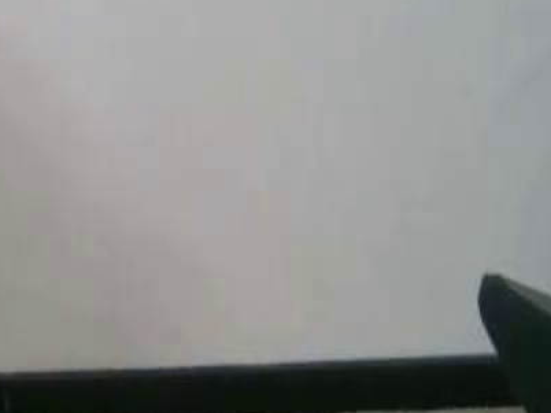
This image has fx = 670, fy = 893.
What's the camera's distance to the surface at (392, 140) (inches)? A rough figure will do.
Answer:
27 in
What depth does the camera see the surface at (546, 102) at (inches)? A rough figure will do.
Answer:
28 in
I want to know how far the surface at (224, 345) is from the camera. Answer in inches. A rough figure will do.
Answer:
28 in
